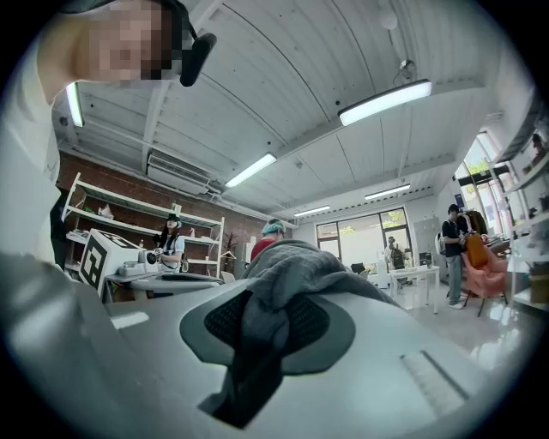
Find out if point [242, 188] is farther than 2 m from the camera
Yes
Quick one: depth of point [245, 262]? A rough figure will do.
3.1 m
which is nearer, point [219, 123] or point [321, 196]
Point [219, 123]
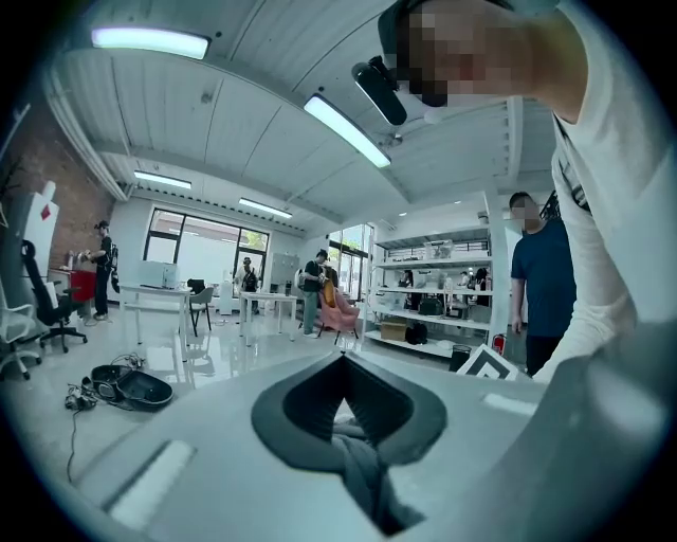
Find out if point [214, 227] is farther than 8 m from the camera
No
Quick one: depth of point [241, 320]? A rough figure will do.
2.4 m
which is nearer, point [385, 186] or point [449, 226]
Point [385, 186]
